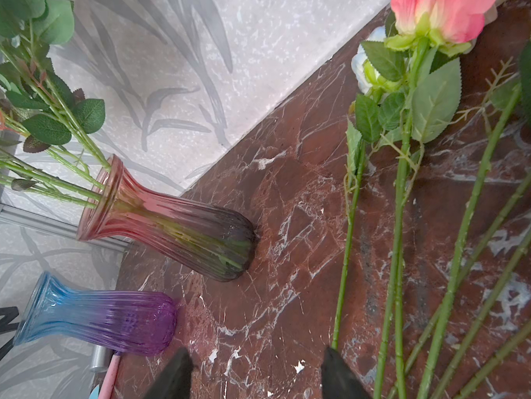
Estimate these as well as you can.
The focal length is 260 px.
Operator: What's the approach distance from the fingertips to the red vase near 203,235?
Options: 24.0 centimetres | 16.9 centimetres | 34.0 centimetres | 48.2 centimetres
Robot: 24.0 centimetres
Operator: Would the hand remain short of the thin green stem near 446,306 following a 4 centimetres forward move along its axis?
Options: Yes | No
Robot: Yes
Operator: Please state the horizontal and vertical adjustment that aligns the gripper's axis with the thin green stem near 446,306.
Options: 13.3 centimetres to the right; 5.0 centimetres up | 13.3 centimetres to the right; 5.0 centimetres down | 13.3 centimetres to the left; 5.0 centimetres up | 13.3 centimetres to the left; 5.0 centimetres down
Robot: 13.3 centimetres to the right; 5.0 centimetres down
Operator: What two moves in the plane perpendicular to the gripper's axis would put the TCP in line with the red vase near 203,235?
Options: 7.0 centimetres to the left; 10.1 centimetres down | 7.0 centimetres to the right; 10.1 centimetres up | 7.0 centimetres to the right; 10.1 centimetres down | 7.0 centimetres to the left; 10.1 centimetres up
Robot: 7.0 centimetres to the left; 10.1 centimetres down
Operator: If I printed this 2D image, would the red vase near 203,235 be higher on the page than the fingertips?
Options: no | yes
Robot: yes
